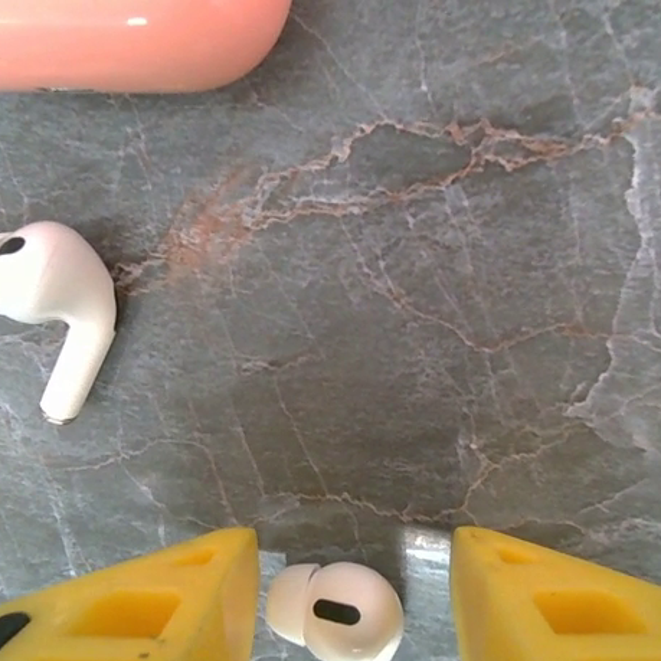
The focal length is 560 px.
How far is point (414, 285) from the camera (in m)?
0.082
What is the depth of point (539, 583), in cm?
7.1
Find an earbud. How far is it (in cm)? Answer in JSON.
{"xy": [339, 611], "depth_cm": 8.6}
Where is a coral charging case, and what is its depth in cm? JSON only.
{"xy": [127, 46], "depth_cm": 6.5}
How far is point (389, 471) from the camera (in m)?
0.091
